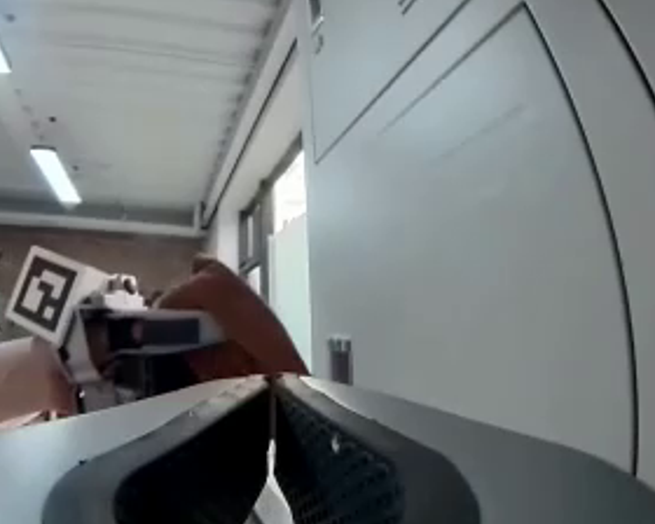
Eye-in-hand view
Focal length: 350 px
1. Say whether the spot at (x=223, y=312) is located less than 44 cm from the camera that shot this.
yes
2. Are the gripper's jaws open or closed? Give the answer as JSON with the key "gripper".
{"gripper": "closed"}
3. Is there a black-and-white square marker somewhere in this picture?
Yes, on the left.
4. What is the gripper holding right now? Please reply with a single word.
Nothing
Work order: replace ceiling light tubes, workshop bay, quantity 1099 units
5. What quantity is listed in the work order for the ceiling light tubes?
The work order lists 1099 units.
